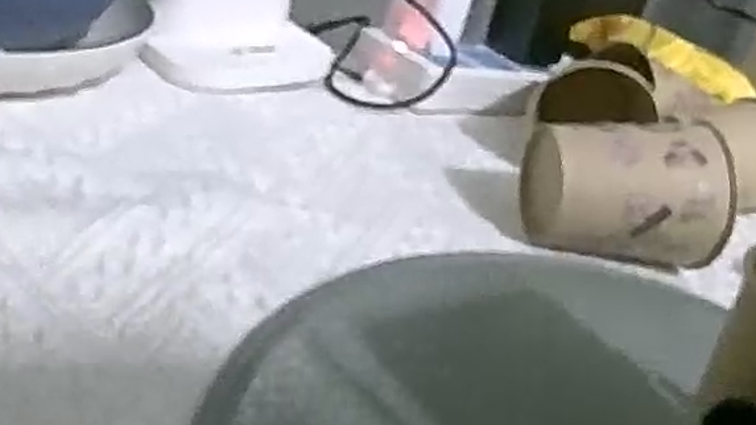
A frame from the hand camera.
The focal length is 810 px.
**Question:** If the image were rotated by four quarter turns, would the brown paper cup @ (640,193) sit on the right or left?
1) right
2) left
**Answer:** 1

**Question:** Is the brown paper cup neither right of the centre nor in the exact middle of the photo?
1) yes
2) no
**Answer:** 2

